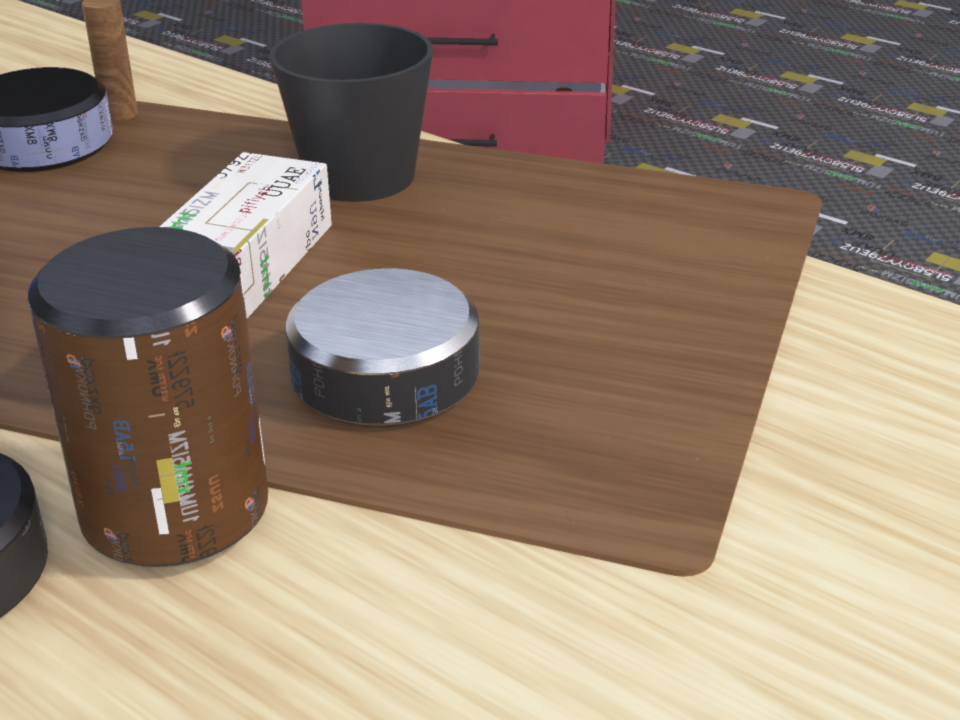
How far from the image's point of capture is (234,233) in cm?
66.0

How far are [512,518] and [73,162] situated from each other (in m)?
0.415

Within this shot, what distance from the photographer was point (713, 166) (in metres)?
2.444

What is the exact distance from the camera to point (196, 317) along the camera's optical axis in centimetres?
46.5

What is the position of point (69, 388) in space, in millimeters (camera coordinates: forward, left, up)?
(475, 142, -10)

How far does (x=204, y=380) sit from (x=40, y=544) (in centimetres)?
9.8

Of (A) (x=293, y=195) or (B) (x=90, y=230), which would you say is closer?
(A) (x=293, y=195)

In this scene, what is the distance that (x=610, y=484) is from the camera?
55.6 cm

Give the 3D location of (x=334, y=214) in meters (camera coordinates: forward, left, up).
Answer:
(0.757, 0.080, 0.080)

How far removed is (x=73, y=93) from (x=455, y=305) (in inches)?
13.39

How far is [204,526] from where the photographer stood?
50.8cm

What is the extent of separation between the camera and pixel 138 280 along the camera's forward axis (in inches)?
18.83

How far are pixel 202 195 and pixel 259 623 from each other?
0.274m

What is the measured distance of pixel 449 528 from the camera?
1.767 ft

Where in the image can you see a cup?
(356,112)

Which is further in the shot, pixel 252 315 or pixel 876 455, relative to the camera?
pixel 252 315

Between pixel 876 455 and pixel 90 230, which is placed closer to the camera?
pixel 876 455

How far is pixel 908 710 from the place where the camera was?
45.8 centimetres
